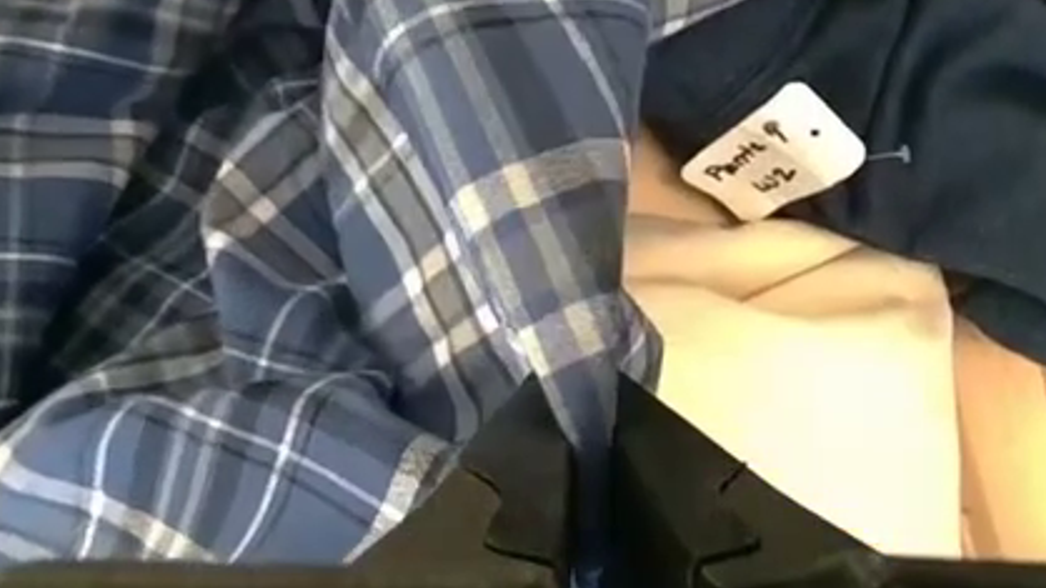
What is the distance between the plaid cloth @ [171, 73] and the white label @ [789, 153], measured point to point?
Options: 4.1 centimeters | 39.5 centimeters | 8.7 centimeters | 18.6 centimeters
18.6 centimeters
I need the length of the white label.
Options: 4.6 centimeters | 14.7 centimeters | 26.1 centimeters | 8.2 centimeters
4.6 centimeters
What's the camera depth reading for the plaid cloth?
Options: 23.4 centimeters | 16.4 centimeters | 11.5 centimeters
23.4 centimeters
distance camera the white label
Options: 24.8 centimeters | 41.2 centimeters
24.8 centimeters
